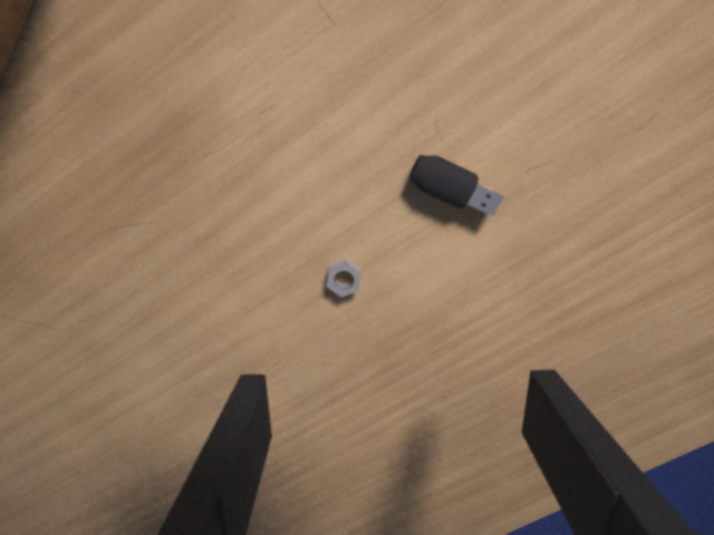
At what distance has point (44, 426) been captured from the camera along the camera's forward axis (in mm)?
196

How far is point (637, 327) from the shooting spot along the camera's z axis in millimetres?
183

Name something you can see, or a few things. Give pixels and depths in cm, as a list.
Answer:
- plug [453,184]: 14.7 cm
- nut [344,287]: 17.0 cm

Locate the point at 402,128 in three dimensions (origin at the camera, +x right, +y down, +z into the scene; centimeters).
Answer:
(1.7, -5.1, 15.3)

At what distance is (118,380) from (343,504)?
0.416 ft

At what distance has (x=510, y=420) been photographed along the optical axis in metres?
0.200

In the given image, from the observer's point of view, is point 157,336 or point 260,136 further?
point 157,336

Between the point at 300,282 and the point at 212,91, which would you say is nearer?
the point at 212,91

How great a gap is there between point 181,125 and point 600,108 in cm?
15.2

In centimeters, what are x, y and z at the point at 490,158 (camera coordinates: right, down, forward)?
(5.0, -4.1, 15.7)

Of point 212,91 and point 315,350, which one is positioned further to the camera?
point 315,350

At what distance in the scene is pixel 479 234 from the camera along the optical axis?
16.7cm

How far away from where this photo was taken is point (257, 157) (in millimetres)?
155

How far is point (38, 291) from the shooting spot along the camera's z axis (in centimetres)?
17.2

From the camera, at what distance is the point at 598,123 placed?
0.153 m

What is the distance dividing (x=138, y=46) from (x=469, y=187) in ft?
0.405

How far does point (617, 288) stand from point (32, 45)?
0.781ft

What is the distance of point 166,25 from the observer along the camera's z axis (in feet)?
0.458
